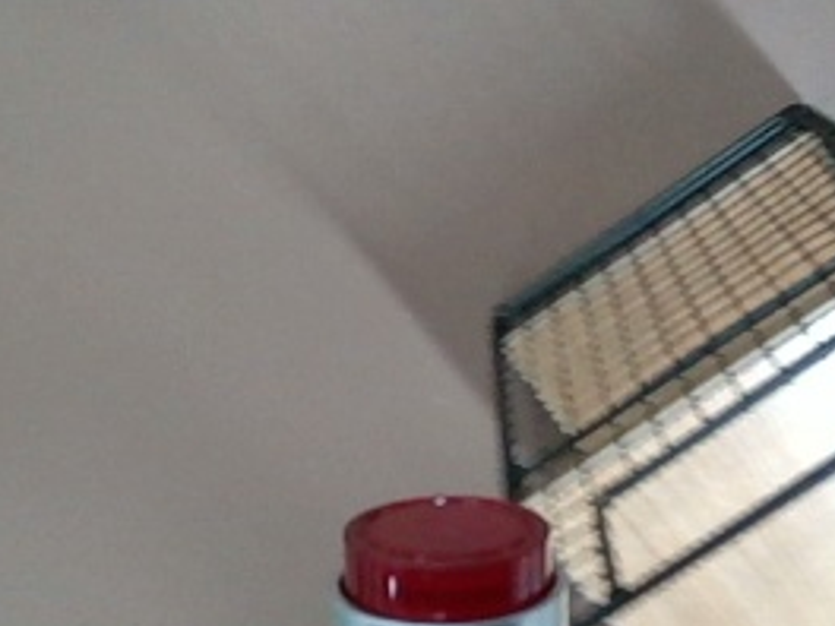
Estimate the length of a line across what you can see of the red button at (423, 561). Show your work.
True size ~ 2.3 cm
Edges: (346, 561), (551, 561)
Size in the image = 551 - 346 = 205 px
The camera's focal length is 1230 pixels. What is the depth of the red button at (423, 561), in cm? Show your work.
Depth = focal length * true size / size in the image = 1230 * 2.3 / 205 = 13.8 cm
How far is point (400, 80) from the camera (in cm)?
48.6
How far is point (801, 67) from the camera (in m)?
0.491
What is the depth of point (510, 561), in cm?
13.4
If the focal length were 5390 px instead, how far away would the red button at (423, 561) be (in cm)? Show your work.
Depth = focal length * true size / size in the image = 5390 * 2.3 / 205 = 60.5 cm
